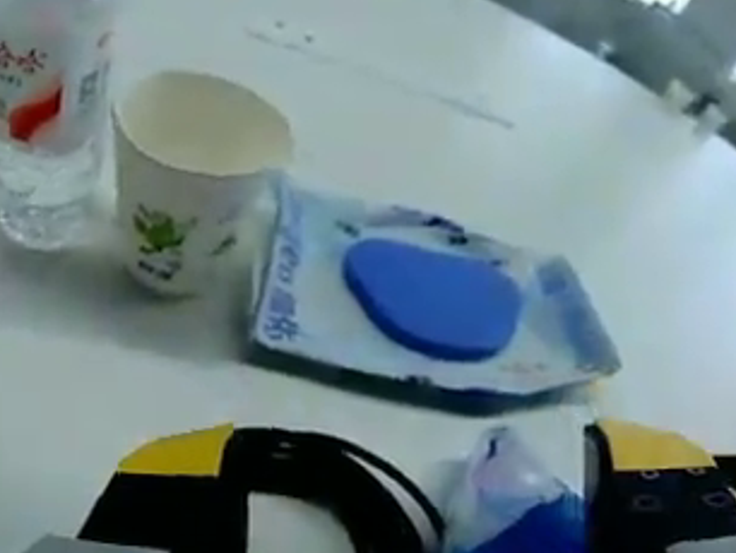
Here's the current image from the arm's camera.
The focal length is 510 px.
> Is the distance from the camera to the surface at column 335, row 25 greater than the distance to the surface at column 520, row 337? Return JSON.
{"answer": true}
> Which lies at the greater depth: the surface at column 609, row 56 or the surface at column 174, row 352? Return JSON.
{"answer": "surface at column 609, row 56"}
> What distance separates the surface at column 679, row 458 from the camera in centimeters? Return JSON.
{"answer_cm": 7.7}
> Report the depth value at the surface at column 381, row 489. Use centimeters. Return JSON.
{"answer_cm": 19.3}
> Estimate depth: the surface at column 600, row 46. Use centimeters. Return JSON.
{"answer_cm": 192.2}
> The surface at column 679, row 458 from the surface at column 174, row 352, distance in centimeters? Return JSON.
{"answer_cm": 18.8}
